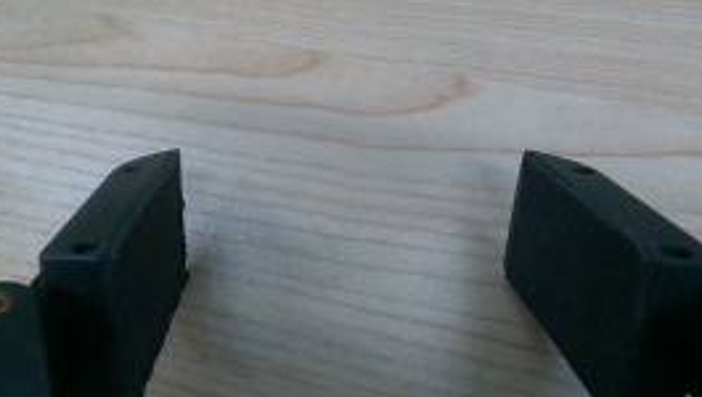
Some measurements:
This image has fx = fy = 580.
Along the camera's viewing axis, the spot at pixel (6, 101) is 12.0cm out.
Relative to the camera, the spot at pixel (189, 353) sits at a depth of 9.9cm.
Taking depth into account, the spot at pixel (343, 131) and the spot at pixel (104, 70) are 5.7cm apart.
